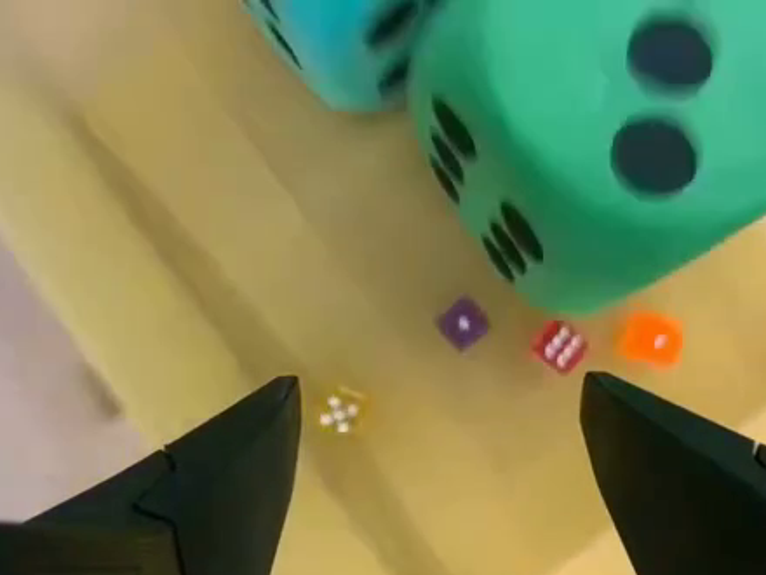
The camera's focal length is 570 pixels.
Question: How far ahead of the fingertips, along the gripper's axis, is the bright green die at [631, 121], in cm? Digits only.
Answer: 1.9

Question: What is the remaining forward travel for the fingers to reach the small purple die at [463, 323], in cm? Digits only.
Answer: 7.8

Question: In the robot's wrist image, does the tool tip move up or down to aim at the bright green die at [631, 121]?
Answer: up

Question: Does the bright green die at [631, 121] lie on the left-hand or right-hand side of the gripper?
Answer: right

Question: is it lined up with the small purple die at [463, 323] within 4 cm or not
Reply YES or NO.
Answer: YES

